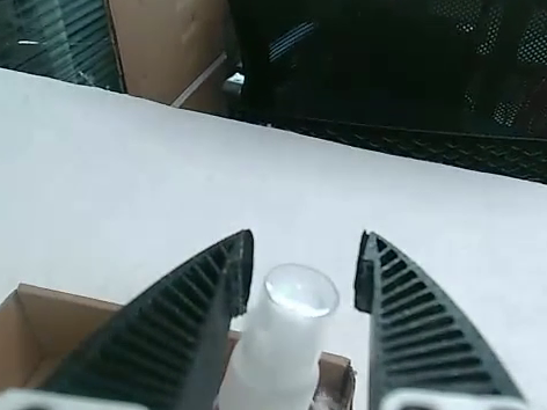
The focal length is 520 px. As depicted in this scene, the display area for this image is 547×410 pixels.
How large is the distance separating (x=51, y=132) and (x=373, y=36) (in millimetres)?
348

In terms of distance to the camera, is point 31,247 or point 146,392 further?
point 31,247

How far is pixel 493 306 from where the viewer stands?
0.330m

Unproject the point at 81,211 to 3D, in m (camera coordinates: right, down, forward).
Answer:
(-0.142, 0.005, 0.389)

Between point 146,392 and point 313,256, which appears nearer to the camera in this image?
point 146,392

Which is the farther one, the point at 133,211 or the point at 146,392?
the point at 133,211

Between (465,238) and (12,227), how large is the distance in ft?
1.053

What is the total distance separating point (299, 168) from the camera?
1.421 feet

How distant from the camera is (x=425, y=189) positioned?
41.4cm

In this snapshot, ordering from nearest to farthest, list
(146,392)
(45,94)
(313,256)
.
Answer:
(146,392), (313,256), (45,94)

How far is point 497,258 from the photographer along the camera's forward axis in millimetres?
360

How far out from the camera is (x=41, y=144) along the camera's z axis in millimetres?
454

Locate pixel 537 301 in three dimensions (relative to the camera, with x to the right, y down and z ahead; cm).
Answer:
(16.4, 6.0, 33.3)

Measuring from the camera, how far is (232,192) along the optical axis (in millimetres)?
408

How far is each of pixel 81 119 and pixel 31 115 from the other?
49 millimetres

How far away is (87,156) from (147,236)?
116 mm

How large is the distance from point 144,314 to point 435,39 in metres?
0.531

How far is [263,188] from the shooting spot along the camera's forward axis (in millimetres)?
412

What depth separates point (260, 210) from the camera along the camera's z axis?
39.3cm

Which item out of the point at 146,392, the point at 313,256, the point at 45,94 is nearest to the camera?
the point at 146,392

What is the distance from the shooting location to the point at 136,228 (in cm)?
37.6

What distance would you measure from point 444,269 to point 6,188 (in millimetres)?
330

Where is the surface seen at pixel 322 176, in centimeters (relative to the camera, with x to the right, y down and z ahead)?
(4.0, -2.3, 42.5)
